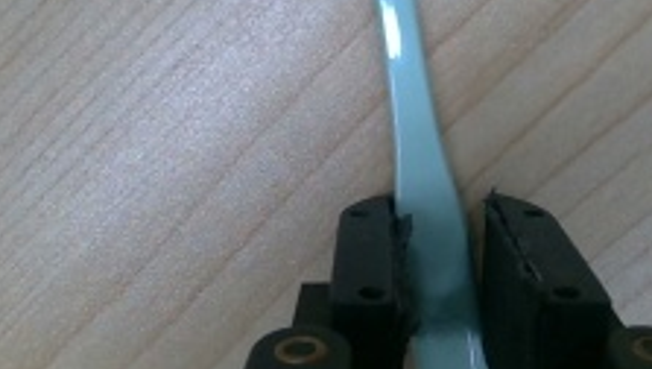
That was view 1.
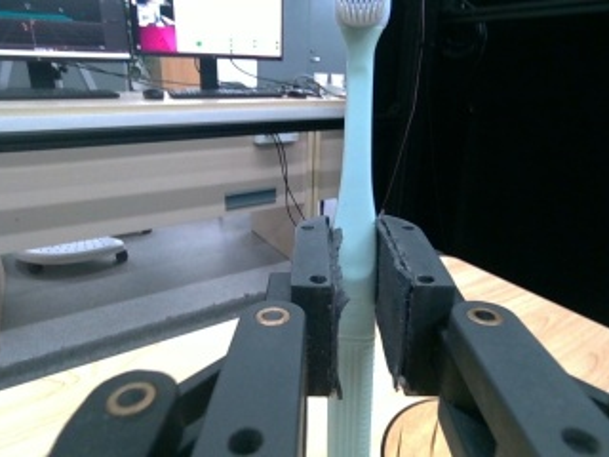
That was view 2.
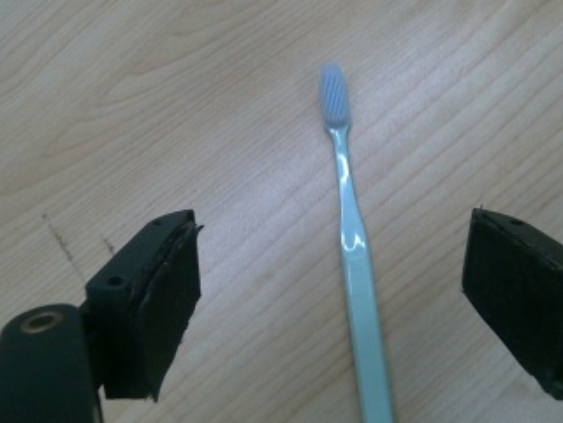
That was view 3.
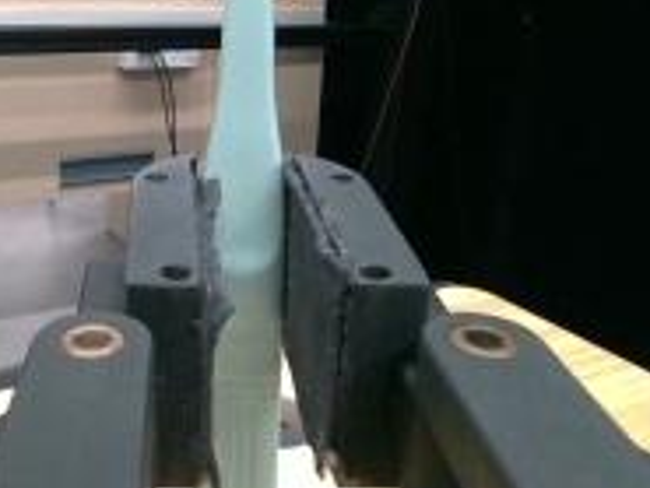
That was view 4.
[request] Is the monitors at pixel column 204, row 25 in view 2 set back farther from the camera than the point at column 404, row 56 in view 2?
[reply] yes
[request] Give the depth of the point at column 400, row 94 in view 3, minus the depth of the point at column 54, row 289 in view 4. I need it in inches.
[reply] -67.4 inches
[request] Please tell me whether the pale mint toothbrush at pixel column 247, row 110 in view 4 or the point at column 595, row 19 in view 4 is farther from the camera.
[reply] the point at column 595, row 19 in view 4
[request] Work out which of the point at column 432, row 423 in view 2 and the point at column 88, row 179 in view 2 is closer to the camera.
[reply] the point at column 432, row 423 in view 2
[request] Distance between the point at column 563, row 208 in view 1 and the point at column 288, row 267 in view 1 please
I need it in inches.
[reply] 1.9 inches
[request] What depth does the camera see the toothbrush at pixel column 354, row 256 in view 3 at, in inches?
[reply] 6.7 inches
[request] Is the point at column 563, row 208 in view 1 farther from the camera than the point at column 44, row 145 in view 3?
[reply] no
